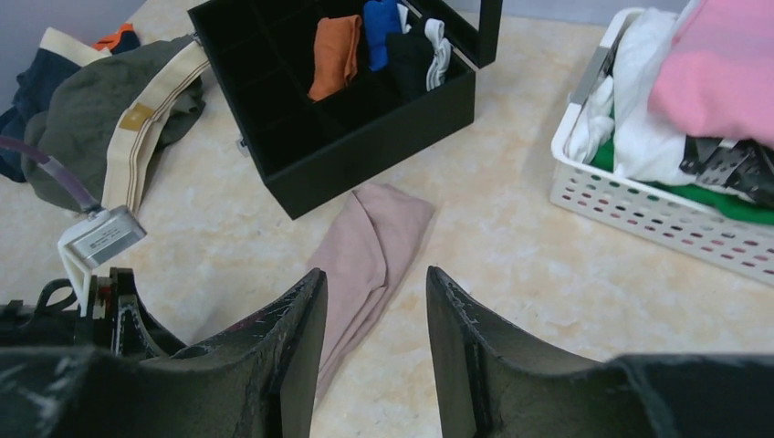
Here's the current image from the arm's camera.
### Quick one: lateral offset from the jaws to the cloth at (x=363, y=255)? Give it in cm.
2.0 left

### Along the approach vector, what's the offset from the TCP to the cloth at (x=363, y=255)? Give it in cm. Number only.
15.7

